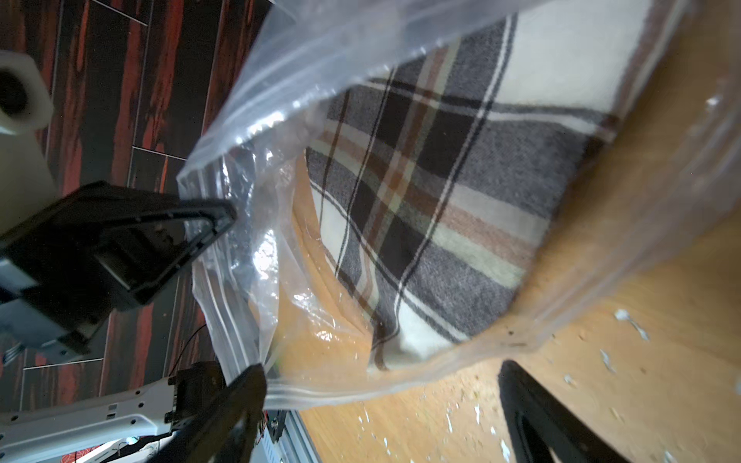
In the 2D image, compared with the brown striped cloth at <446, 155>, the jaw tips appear lower.
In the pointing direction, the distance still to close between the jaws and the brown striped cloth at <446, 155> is 0.127 m.
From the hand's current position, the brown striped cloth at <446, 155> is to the right.
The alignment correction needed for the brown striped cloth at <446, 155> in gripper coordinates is 0.052 m right and 0.050 m up.
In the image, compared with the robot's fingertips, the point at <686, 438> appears lower.
